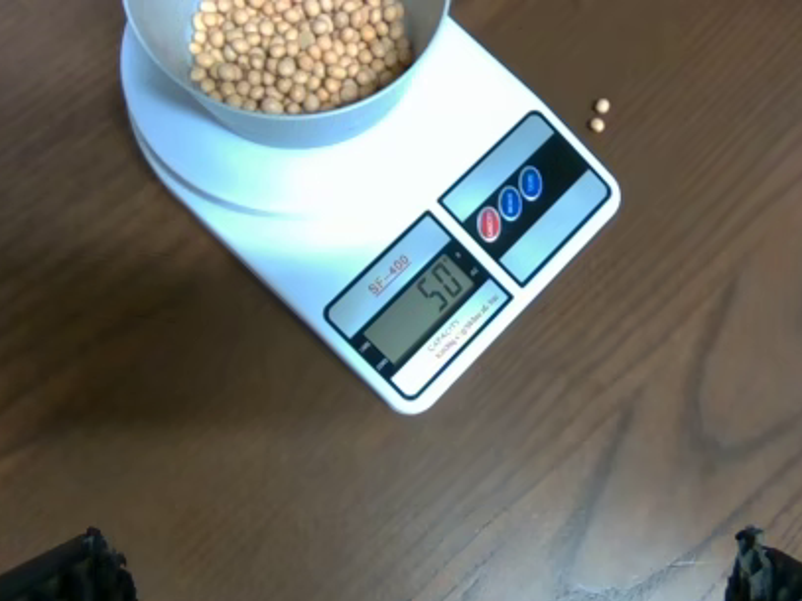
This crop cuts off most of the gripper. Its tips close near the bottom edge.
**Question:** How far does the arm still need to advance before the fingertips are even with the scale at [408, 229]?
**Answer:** 0.209 m

